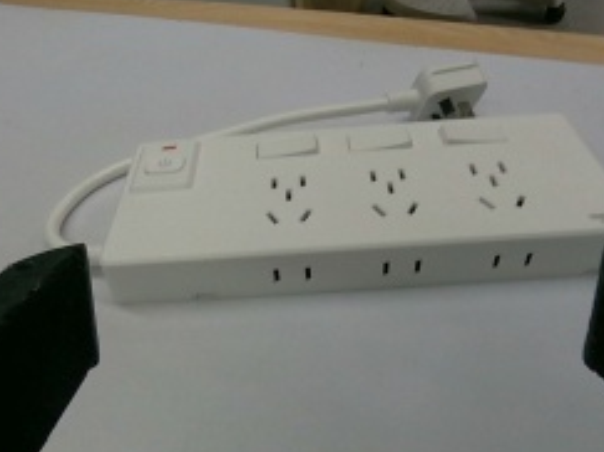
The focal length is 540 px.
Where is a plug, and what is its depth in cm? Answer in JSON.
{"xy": [451, 85], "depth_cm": 28.0}
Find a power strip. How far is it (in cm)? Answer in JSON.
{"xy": [436, 202], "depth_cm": 22.3}
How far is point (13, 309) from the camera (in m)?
0.07
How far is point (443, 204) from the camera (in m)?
0.22
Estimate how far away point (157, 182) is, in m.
0.24
